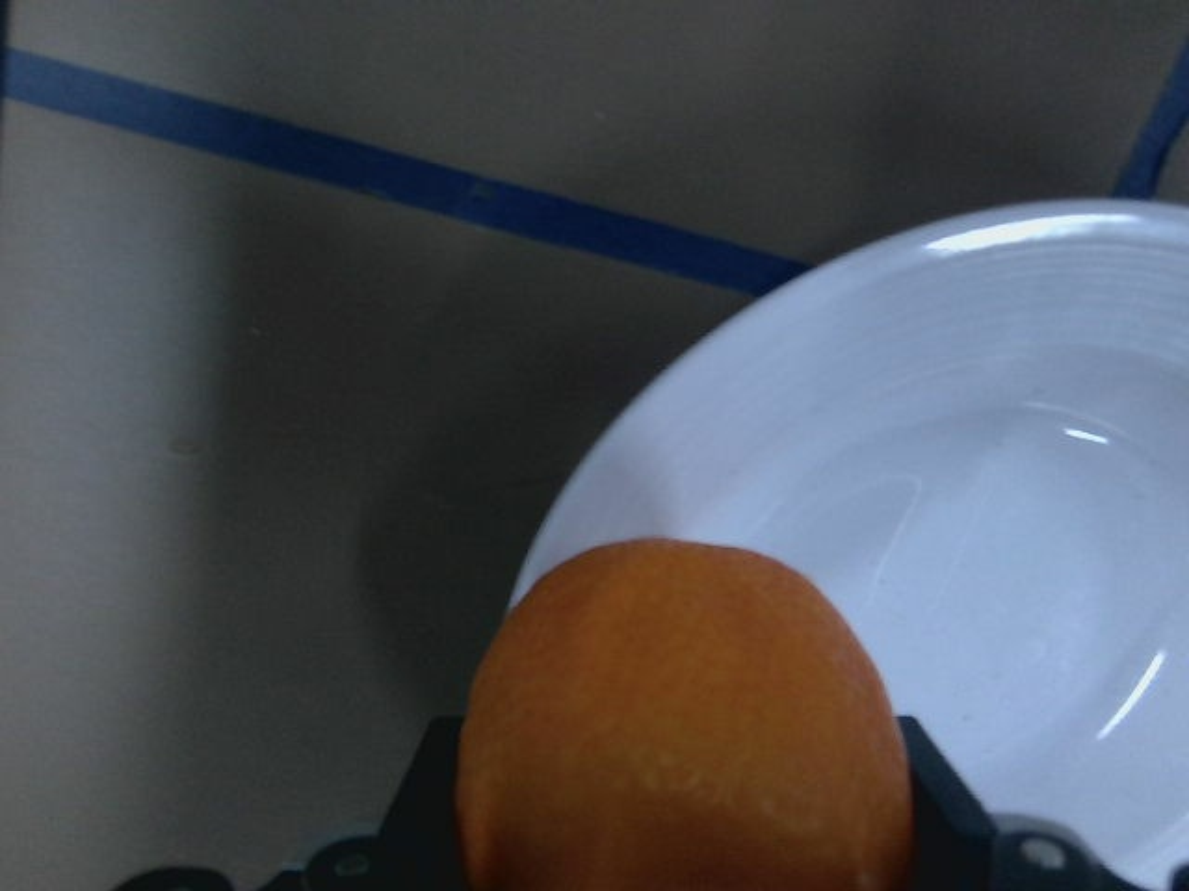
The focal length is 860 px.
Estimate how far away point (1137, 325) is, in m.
0.172
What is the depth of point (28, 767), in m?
0.227
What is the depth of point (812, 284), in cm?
16.0
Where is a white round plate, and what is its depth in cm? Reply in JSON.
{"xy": [942, 422], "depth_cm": 19.2}
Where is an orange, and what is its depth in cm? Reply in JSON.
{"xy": [679, 728], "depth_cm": 13.6}
